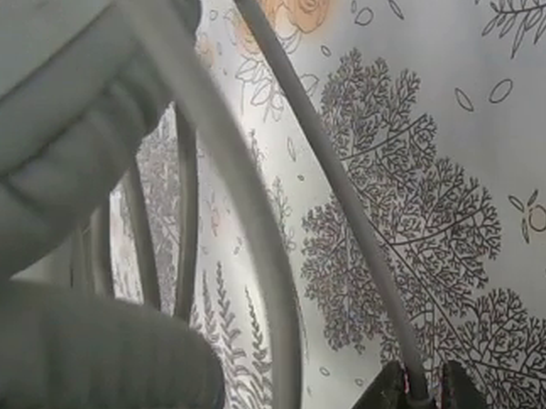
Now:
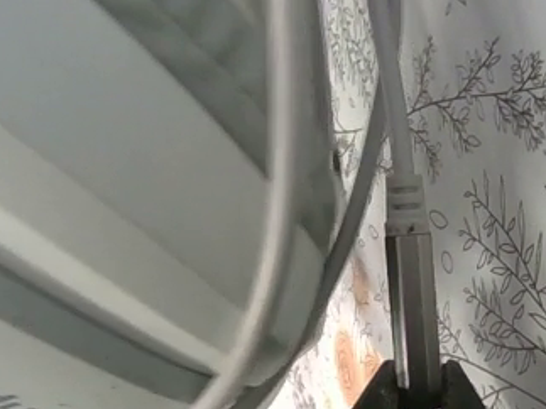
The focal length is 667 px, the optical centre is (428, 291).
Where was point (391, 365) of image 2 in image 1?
on the gripper
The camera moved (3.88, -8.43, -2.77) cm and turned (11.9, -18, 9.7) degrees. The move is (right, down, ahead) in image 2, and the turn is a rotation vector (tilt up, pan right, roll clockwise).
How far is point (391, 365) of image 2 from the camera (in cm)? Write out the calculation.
Same point in image 1: it moves with the camera, so can't triangulate
Estimated depth ≈ 13.9 cm
